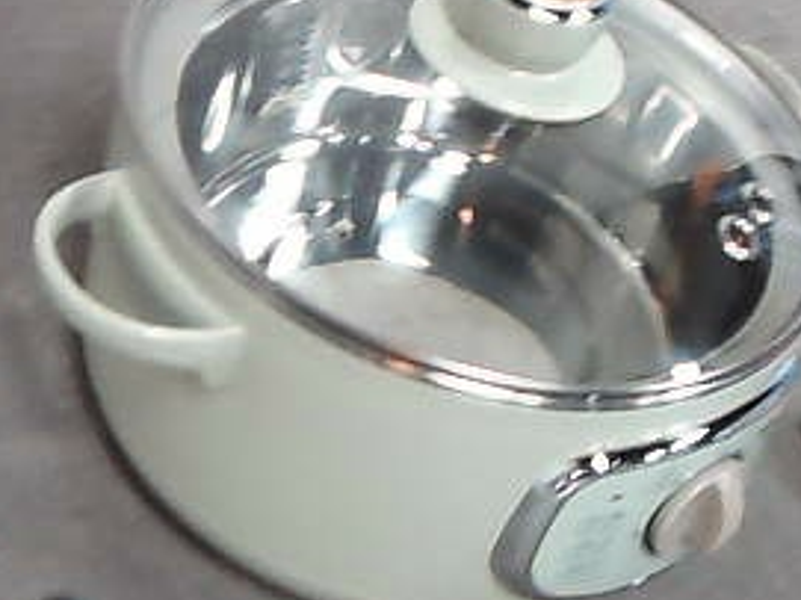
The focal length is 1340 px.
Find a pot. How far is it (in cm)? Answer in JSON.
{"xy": [447, 294], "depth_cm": 54.7}
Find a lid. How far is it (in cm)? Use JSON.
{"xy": [356, 152], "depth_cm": 50.2}
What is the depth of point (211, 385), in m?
0.382
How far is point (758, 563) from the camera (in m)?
0.523
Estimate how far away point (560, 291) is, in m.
0.539
